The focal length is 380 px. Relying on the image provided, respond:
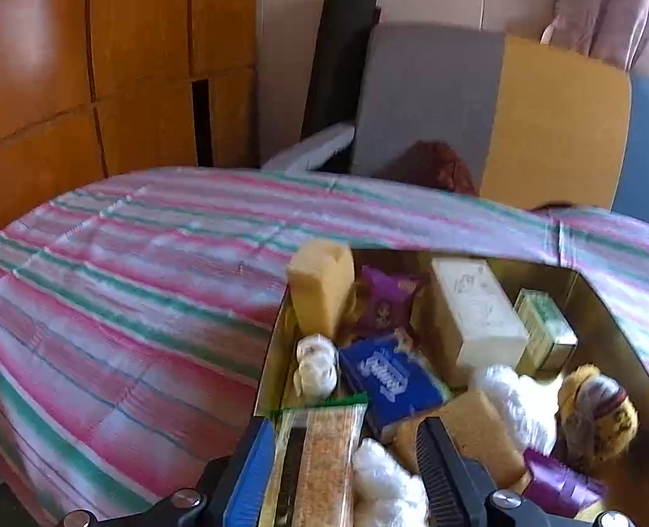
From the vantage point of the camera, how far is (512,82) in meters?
0.852

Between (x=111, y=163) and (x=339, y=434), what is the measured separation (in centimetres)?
94.3

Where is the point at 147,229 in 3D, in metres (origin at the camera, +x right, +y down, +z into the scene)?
(-0.250, -0.056, 0.502)

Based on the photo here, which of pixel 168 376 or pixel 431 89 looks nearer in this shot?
pixel 168 376

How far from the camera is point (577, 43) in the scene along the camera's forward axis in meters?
0.846

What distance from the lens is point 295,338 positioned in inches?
11.33

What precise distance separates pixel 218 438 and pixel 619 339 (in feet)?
1.060

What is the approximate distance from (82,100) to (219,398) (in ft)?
2.751

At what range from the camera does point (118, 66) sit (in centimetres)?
78.2

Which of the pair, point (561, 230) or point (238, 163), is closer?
point (561, 230)

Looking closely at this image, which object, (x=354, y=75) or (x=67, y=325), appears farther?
(x=354, y=75)

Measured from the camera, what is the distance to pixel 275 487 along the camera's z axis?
17.6 cm

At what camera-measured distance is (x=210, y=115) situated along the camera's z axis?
115.1cm

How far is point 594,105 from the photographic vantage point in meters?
0.769

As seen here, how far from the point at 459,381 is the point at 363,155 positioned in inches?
36.40

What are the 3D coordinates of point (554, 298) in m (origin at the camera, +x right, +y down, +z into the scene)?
(0.235, 0.029, 0.339)

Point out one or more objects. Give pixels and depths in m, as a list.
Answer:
- upright sponge [322,288]: 0.275 m

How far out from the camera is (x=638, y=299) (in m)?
0.377
